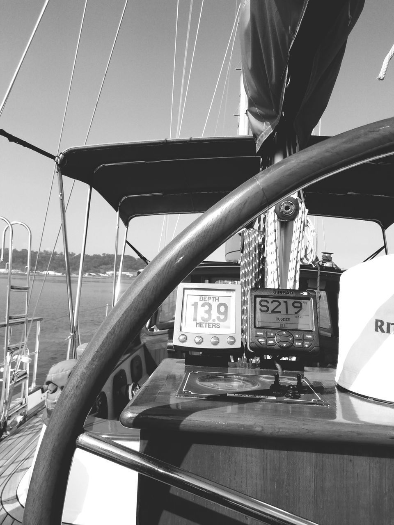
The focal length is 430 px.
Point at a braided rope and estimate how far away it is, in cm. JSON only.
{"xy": [250, 271], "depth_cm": 114.6}
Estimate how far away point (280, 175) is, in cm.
42.5
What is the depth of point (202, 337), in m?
0.780
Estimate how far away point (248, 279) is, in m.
1.137
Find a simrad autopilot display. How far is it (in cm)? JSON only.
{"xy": [282, 322], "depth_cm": 70.4}
